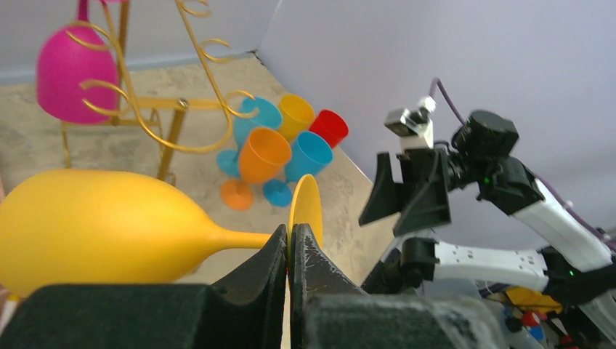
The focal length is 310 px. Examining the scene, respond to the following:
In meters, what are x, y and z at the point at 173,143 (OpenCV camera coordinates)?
(-0.137, -0.033, 0.307)

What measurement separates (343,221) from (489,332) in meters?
0.760

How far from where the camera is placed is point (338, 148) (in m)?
0.960

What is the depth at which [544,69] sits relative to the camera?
65.6 cm

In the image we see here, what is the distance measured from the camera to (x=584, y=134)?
2.159 ft

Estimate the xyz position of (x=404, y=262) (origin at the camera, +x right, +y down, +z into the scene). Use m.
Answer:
(0.190, 0.174, 0.641)

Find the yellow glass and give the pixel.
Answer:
(94, 222)

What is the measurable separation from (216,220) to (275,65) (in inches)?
25.64

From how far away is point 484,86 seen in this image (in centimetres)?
73.1

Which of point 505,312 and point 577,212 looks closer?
point 577,212

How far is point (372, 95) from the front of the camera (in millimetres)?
898

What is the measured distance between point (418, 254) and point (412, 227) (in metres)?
0.261

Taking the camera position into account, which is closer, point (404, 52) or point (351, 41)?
point (404, 52)

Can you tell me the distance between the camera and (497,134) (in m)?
0.428

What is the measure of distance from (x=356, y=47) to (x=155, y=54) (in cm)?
52.6

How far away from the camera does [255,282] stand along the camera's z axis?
80 millimetres

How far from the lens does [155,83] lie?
0.725 meters

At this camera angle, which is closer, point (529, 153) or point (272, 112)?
point (272, 112)
